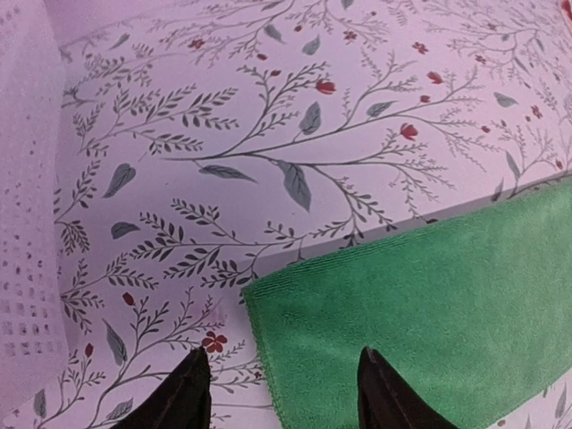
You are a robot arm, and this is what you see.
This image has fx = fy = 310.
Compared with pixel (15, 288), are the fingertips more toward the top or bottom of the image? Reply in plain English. The fingertips are closer to the bottom edge than pixel (15, 288).
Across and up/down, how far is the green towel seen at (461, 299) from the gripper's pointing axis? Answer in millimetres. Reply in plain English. Move 115 mm to the right and 38 mm down.
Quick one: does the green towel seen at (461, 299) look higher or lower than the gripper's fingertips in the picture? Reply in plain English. In the picture, the green towel seen at (461, 299) appears higher than the gripper's fingertips.
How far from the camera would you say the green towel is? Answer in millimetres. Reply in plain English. Looks like 169 mm.
